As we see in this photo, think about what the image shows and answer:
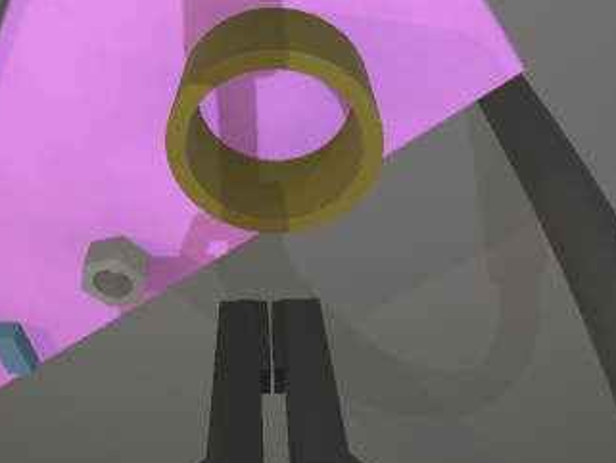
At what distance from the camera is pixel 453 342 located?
1547 mm

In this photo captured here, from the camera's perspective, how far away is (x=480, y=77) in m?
0.279

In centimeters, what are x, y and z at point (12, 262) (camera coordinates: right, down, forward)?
(-19.2, 2.1, 35.1)

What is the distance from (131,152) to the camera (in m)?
0.300

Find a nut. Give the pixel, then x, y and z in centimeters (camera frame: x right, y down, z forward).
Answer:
[114, 283], at (-12.0, 3.3, 35.3)

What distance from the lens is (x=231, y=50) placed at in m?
0.222

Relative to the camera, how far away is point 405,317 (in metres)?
1.468

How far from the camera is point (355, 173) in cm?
25.8

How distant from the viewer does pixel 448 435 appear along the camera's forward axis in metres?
1.895

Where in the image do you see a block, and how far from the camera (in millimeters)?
(12,348), 387 millimeters

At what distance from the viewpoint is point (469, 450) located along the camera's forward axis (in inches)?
78.17
